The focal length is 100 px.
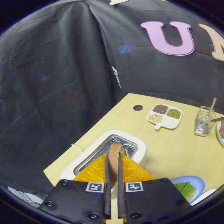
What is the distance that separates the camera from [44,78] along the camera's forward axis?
455 mm

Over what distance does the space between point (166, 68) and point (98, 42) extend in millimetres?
520

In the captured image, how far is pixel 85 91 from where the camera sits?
2.188 ft

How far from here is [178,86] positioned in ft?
1.771

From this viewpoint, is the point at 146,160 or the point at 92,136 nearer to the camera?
the point at 146,160

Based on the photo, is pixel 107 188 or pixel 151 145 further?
pixel 151 145

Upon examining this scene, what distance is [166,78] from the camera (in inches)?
21.91

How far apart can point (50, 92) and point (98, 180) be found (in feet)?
1.932

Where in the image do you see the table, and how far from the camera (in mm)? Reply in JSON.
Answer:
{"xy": [178, 155], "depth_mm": 285}

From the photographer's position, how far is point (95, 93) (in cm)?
73.0

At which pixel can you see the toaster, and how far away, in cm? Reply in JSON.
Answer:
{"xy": [142, 146], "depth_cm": 19.1}

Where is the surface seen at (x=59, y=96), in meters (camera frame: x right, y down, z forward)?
(-0.316, -0.111, 0.553)

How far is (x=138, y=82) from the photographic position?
69.7cm

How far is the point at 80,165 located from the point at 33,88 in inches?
20.65

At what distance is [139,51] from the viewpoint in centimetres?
53.5

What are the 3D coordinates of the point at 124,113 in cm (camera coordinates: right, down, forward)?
(6.7, 1.0, 55.2)

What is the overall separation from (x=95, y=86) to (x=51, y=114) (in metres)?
0.378

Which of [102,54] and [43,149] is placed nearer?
[43,149]

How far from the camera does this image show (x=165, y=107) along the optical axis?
1.591ft

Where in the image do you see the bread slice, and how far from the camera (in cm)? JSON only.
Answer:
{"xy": [115, 155], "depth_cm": 13.3}
